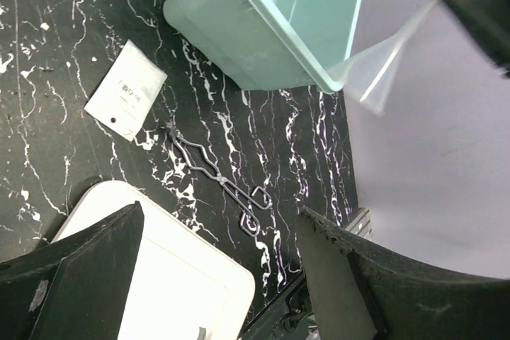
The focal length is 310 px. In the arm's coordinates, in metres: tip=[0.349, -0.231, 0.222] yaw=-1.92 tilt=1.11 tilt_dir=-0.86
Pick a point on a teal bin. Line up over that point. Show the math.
Teal bin: pixel (274, 42)
Spot straight below the gripper: (69, 193)
Offset right in the picture ≈ 0.153 m
Offset up in the picture ≈ 0.156 m
Picture right, in the arm's axes = (cos(yaw), sin(yaw)) = (cos(-1.92), sin(-1.92)) = (-0.342, -0.940)
Picture up, in the arm's axes = (-sin(yaw), cos(yaw)) = (0.940, -0.342)
Move = offset right * picture right + offset up * picture up = 0.153 * (-0.342, -0.940) + 0.156 * (0.940, -0.342) = (0.094, -0.197) m
New position = tip + move = (0.349, -0.231) + (0.094, -0.197) = (0.443, -0.428) m
Length of the move = sqrt(0.094^2 + (-0.197)^2) = 0.218 m
Already lined up (within 0.02 m)? 0.218 >= 0.02, so no
